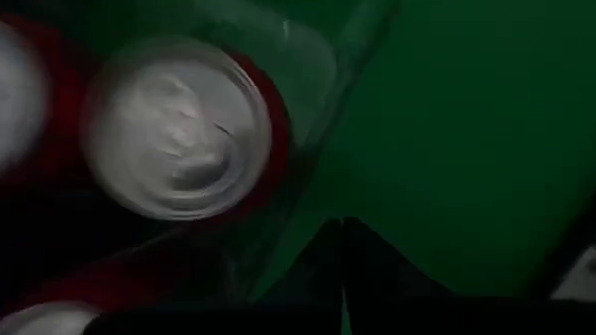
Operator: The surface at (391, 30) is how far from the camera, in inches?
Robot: Around 8.3 in.
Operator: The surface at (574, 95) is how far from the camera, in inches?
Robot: Around 8.1 in.
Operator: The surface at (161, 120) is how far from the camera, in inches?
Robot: Around 3.7 in.
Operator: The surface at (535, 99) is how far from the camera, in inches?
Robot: Around 8.2 in.
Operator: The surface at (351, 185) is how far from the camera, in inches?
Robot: Around 8.4 in.
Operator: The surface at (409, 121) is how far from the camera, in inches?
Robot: Around 8.3 in.
